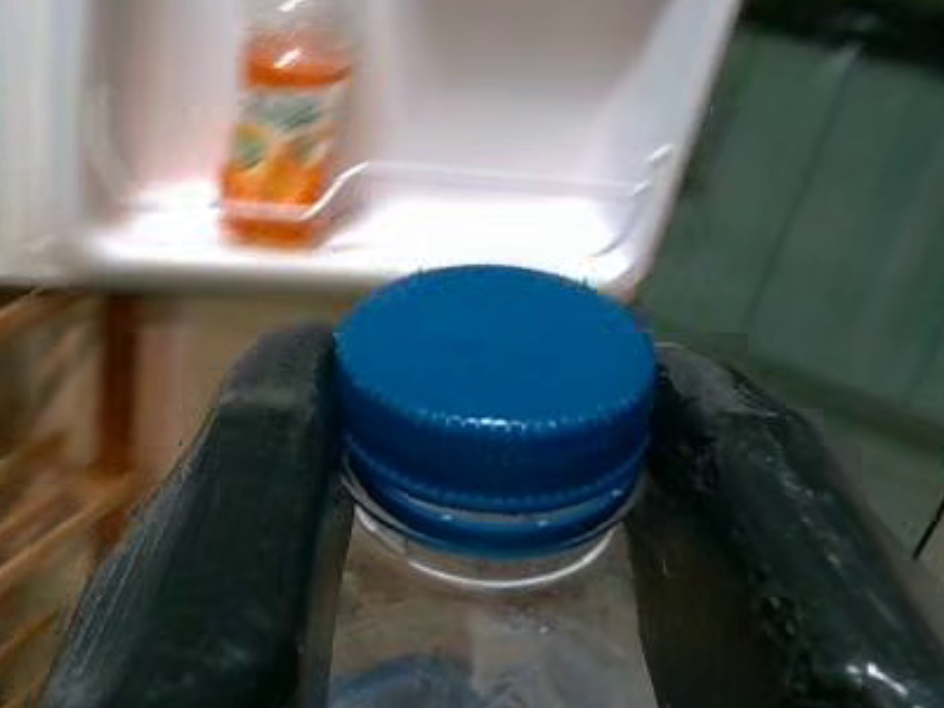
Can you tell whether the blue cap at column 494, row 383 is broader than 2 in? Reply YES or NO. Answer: NO.
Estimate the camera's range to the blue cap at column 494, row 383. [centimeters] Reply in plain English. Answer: From the viewpoint of this photo, the blue cap at column 494, row 383 is 7.8 cm away.
